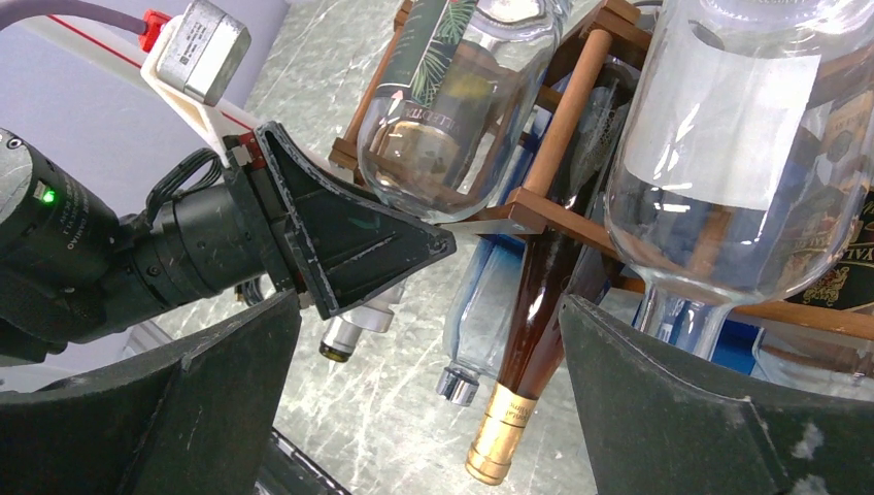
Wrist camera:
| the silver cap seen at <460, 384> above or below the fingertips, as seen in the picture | Below. |
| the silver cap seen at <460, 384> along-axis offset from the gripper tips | 7 centimeters. |
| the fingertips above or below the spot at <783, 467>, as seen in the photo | Above. |
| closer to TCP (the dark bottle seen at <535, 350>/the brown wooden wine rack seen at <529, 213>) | The brown wooden wine rack. |
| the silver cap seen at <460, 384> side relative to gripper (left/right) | Right. |
